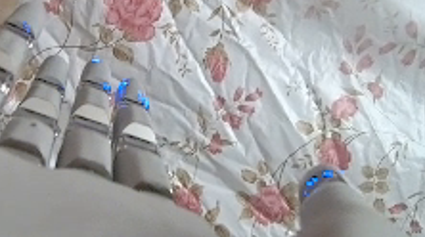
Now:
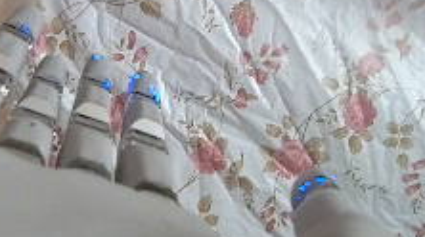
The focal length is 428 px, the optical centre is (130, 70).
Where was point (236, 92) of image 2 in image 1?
[211, 138]
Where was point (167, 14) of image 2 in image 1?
[140, 59]
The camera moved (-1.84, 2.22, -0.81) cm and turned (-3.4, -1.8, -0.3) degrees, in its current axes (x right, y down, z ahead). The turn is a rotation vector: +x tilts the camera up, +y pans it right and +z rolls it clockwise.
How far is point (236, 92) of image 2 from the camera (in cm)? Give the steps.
In image 1: (211, 138)
Lens distortion: small, but non-square pixels can throw off triangulation
Depth ≈ 56.5 cm
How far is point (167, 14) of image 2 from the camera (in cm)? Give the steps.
In image 1: (140, 59)
Lens distortion: small, but non-square pixels can throw off triangulation
Depth ≈ 55.3 cm
